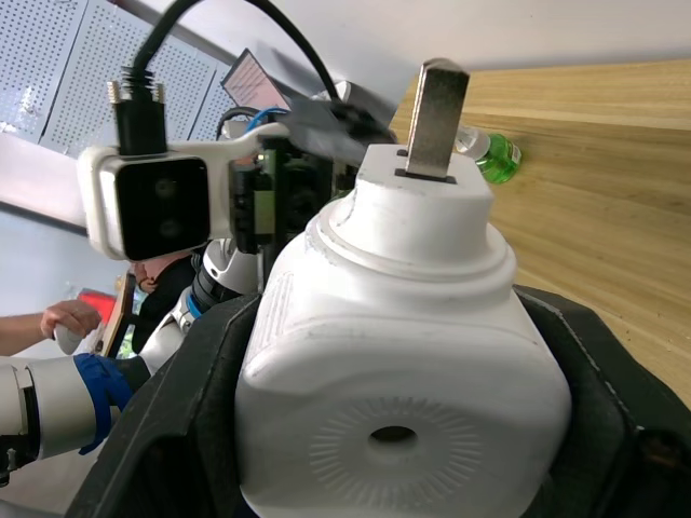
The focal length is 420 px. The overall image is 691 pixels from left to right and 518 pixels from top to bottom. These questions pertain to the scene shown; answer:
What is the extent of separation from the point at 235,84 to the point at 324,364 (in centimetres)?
116.1

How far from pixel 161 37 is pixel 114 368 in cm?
23.2

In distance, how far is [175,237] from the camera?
0.178 meters

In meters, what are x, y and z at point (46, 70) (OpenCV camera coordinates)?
(-0.776, -0.487, 1.075)

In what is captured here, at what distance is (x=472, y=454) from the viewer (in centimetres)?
7.1

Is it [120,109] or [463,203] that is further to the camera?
[120,109]

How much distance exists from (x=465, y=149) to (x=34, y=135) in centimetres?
126.3

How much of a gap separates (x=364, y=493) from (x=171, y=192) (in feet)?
0.458

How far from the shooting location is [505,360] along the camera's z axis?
6.3 cm

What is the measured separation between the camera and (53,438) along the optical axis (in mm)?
260

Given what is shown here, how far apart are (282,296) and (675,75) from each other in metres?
0.391

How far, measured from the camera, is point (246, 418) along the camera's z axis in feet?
0.217

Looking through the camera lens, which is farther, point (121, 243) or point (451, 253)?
point (121, 243)

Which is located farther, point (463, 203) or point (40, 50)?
point (40, 50)

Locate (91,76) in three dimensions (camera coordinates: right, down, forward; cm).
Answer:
(-68.5, -48.9, 111.4)

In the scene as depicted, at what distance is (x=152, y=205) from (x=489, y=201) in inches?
5.65

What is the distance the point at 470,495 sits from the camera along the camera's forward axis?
0.251 ft

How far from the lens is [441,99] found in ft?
0.219

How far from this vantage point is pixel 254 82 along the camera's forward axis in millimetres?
1003

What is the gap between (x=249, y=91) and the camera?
1.052m

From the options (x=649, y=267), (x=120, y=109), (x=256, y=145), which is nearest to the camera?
(x=120, y=109)

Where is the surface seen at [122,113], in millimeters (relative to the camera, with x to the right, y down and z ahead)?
(-87, -56, 162)

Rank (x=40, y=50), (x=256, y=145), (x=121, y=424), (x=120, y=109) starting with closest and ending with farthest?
(x=121, y=424) < (x=120, y=109) < (x=256, y=145) < (x=40, y=50)
